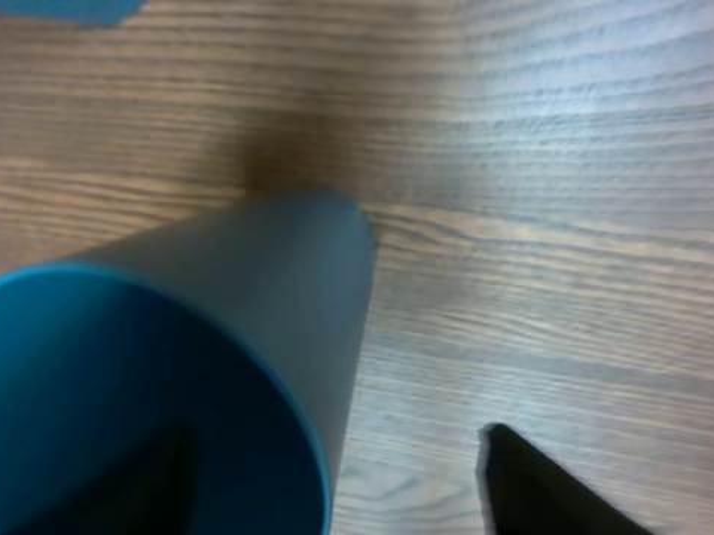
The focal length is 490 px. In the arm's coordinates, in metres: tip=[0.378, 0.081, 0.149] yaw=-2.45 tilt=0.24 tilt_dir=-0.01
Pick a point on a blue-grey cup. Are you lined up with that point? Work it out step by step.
Blue-grey cup: at (207, 455)
Spot straight below the gripper: (399, 244)
Offset right in the image ≈ -0.052 m
Offset up in the image ≈ -0.046 m
Image right, in the arm's axes = (cos(yaw), sin(yaw)) = (cos(-2.45), sin(-2.45)) = (-0.770, -0.638)
Image up, in the arm's axes = (-sin(yaw), cos(yaw)) = (0.638, -0.770)
Move = offset right · image right + offset up · image up = -0.052 · (-0.770, -0.638) + (-0.046) · (0.638, -0.770) = (0.011, 0.069) m
Target = tip + move = (0.378, 0.081) + (0.011, 0.069) = (0.389, 0.150) m
Distance to move = √(0.011² + 0.069²) = 0.070 m
Lined up (within 0.02 m)? 0.070 ≥ 0.02, so no
